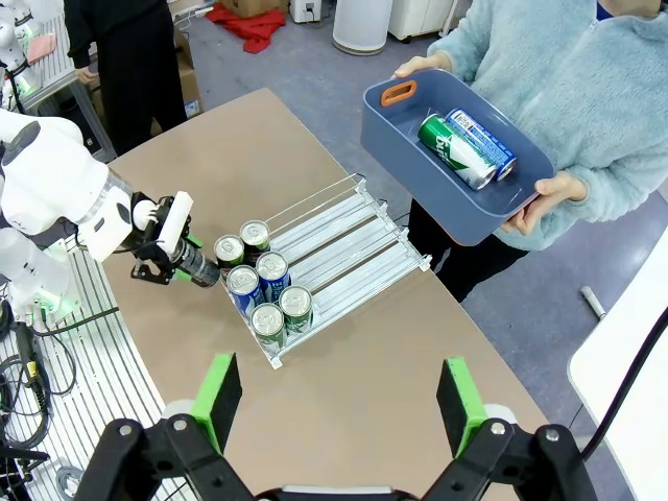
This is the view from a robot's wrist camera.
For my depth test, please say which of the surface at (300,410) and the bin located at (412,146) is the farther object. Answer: the surface at (300,410)
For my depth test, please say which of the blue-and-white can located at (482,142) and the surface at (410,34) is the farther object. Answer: the surface at (410,34)
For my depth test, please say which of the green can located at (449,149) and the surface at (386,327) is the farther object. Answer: the surface at (386,327)
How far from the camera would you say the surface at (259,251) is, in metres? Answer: 0.649 m
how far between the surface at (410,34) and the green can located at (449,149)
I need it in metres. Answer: 2.417 m
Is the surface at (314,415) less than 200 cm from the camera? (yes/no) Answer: yes
